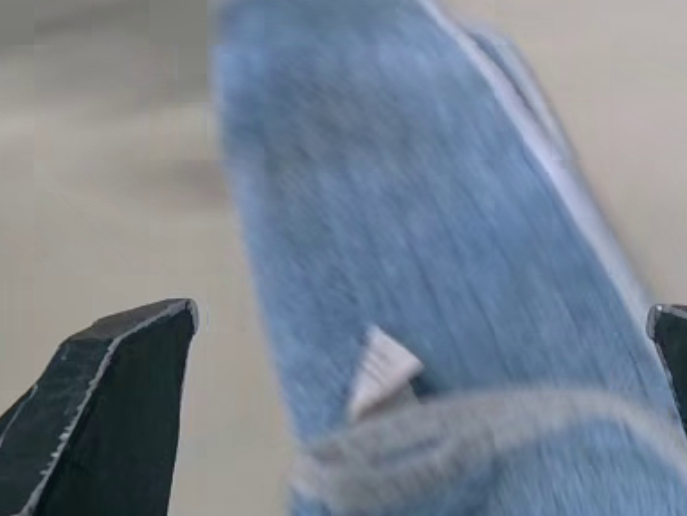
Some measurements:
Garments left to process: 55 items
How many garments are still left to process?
55 items

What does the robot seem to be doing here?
It seems to be handling a piece of fabric, maybe about to grasp it.

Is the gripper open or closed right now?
The gripper is open, with its two jaws spread wide apart.

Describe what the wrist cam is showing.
A blurry view of a blue cloth item with a greyish band and a small white tag on a pale surface, between two dark gripper jaws.

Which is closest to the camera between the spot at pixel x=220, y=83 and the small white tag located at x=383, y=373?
small white tag located at x=383, y=373

